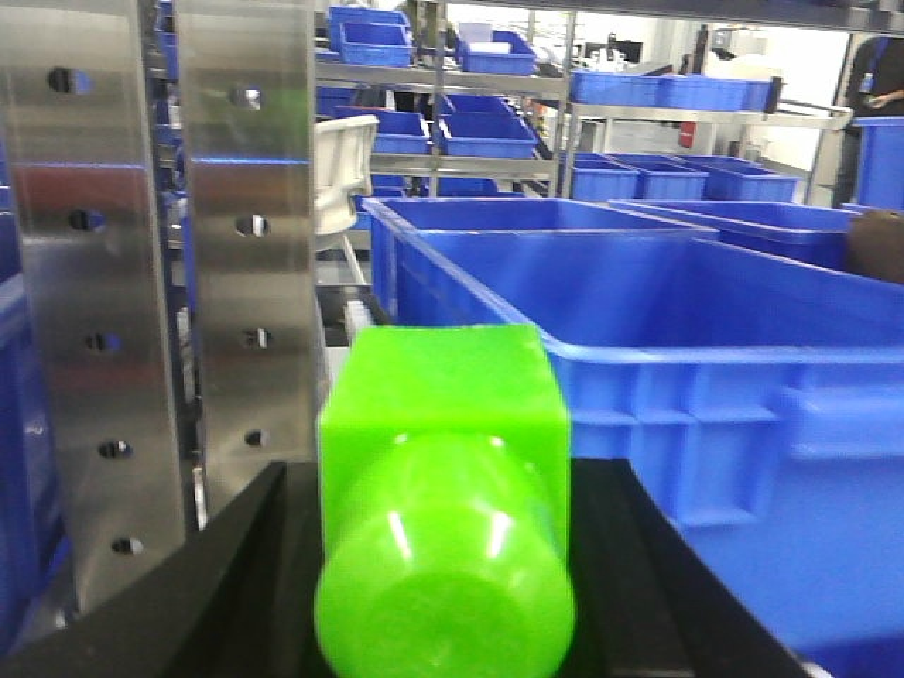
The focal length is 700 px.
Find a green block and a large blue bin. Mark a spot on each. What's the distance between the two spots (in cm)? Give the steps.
Green block: pixel (444, 423), depth ≈ 9.0 cm
Large blue bin: pixel (739, 370), depth ≈ 30.3 cm
Gap across the image ≈ 13.1 cm
Depth gap = 30.3 - 9.0 = 21.3 cm
Total distance = sqrt(gap across the image^2 + depth gap^2) = sqrt(13.1^2 + 21.3^2) = 25.0 cm
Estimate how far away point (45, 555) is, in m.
0.355
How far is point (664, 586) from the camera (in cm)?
8.3
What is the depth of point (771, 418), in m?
0.309
